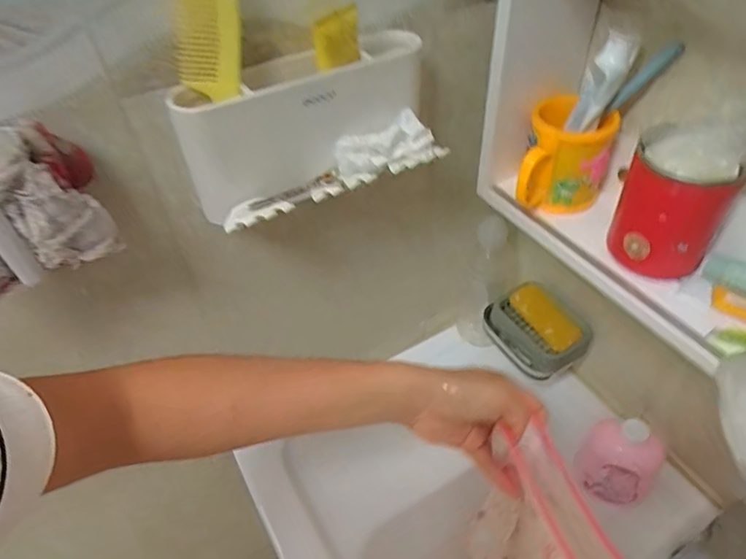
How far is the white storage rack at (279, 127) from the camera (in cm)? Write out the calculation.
Edge pixels: (179, 144), (420, 75)
Real span ~ 22.5 cm
Span in pixels = sqrt((420 - 179)**2 + (144 - 75)**2) = 251 px
Focal length ~ 530 px
Distance from the camera = focal length * real span / span in pixels = 530 * 22.5 / 251 = 47.5 cm
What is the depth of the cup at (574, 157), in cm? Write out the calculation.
Edge pixels: (575, 94), (549, 212)
Real span ~ 12.5 cm
Span in pixels = sqrt((575 - 549)**2 + (212 - 94)**2) = 121 px
Distance from the camera = focal length * real span / span in pixels = 530 * 12.5 / 121 = 54.8 cm
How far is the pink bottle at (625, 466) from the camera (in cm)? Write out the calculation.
Edge pixels: (641, 420), (597, 497)
Real span ~ 10.9 cm
Span in pixels = sqrt((641 - 597)**2 + (497 - 420)**2) = 89 px
Distance from the camera = focal length * real span / span in pixels = 530 * 10.9 / 89 = 64.9 cm
